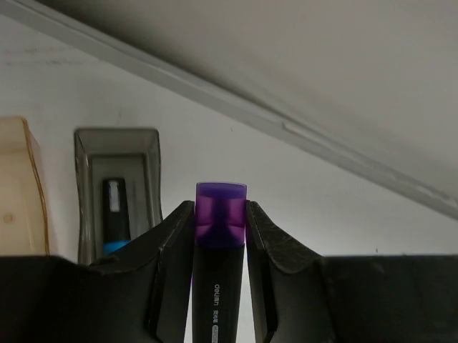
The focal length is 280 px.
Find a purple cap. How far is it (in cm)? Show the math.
Position in the image: (220, 243)
Edge pixels: (195, 215), (245, 215)
Apparent span = 245 − 195 = 50 px
True span ≈ 2.2 cm
Depth = focal length × true span ÷ apparent span = 280 × 2.2 ÷ 50 = 12.3 cm
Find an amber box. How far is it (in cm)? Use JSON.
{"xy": [18, 189], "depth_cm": 28.8}
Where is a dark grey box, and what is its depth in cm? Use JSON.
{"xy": [140, 193], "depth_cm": 33.4}
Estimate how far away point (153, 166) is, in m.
0.34
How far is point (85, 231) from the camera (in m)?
0.30
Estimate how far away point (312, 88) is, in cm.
36.6
